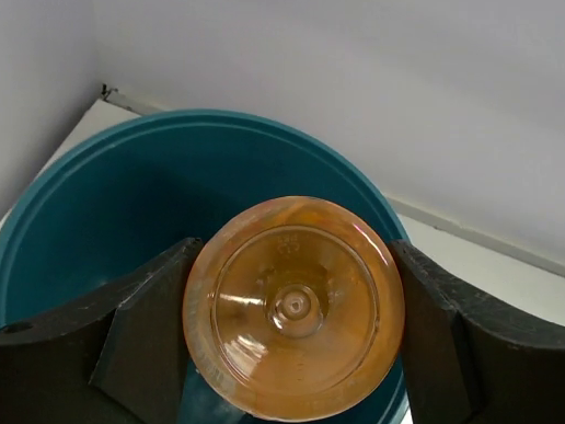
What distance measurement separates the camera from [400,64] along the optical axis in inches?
20.27

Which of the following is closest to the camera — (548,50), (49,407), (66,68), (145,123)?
(49,407)

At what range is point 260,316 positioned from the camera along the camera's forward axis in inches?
4.76

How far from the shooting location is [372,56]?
0.517 m

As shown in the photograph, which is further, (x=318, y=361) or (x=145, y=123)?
(x=145, y=123)

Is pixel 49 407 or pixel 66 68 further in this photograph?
pixel 66 68

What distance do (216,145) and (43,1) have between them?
1.024ft

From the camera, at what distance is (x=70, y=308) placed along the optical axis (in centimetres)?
9.2

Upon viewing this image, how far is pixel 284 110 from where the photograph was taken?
0.620 meters

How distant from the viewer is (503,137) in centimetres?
55.6

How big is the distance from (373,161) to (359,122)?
0.259ft

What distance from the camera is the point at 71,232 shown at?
28.9 cm

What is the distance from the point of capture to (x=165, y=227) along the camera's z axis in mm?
367

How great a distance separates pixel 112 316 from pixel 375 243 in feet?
0.227

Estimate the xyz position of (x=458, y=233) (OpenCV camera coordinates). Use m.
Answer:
(0.295, 0.037, 0.699)

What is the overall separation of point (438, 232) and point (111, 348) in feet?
2.194

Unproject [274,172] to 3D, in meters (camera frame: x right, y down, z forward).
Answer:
(-0.006, -0.032, 0.343)

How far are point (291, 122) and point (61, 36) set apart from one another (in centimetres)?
31.2

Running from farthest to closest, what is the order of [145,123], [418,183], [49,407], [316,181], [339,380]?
[418,183] > [316,181] > [145,123] > [339,380] > [49,407]

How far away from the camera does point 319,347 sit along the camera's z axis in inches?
4.63

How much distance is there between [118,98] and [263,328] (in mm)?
631

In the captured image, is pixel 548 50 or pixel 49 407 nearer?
pixel 49 407

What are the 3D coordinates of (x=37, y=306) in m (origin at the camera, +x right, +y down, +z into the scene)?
(-0.141, 0.054, 0.257)
